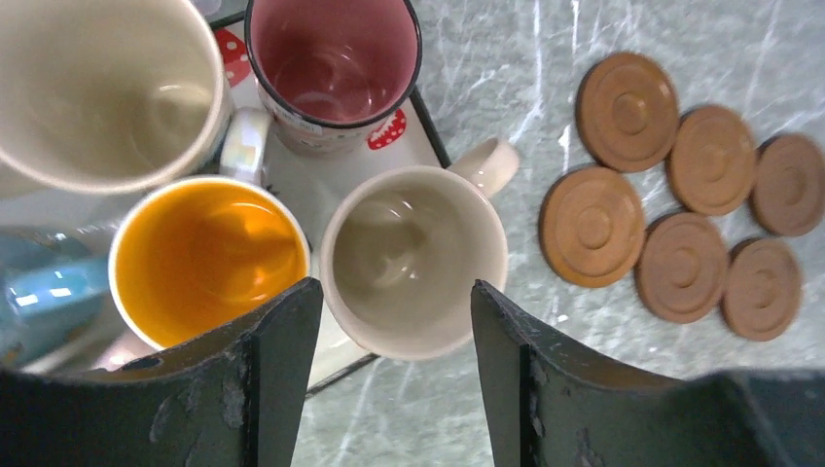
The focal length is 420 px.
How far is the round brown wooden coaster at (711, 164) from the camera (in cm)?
42.8
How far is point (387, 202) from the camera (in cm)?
31.9
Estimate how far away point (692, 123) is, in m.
0.403
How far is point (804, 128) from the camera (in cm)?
45.6
